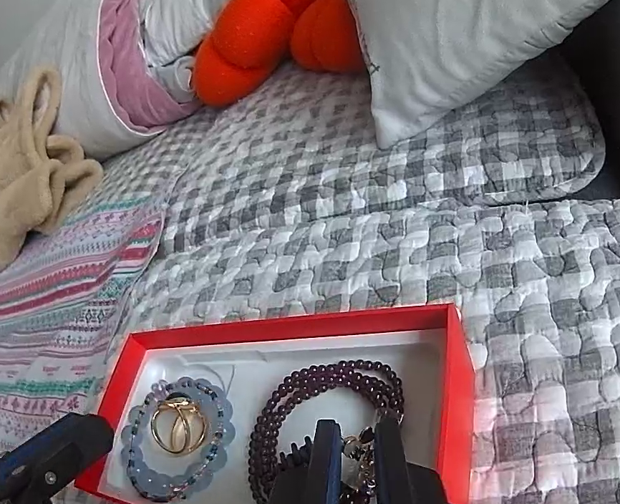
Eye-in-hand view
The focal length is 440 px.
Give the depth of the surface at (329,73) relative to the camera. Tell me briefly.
62.0 centimetres or so.

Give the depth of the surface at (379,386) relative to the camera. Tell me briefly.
16.2 centimetres or so.

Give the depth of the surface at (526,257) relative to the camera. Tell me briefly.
22.4 centimetres or so.

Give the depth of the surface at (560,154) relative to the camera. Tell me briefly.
29.1 centimetres or so.

